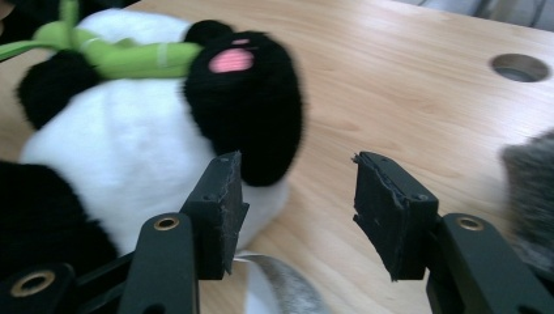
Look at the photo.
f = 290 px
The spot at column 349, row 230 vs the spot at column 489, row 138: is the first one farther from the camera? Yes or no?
no

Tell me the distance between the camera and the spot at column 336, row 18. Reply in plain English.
The estimated depth of the spot at column 336, row 18 from the camera is 38.1 centimetres.

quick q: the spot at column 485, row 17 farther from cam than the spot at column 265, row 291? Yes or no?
yes

